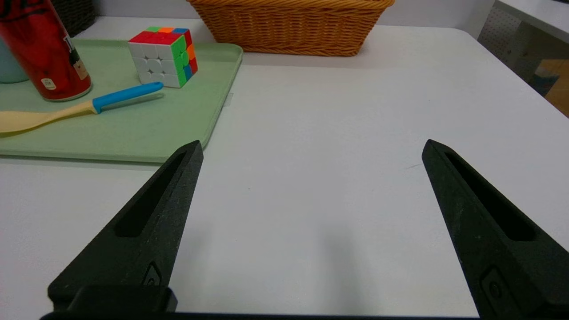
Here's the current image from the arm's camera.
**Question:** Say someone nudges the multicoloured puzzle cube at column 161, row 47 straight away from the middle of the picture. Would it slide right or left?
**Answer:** Left.

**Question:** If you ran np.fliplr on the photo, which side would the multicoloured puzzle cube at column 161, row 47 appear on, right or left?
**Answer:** Right.

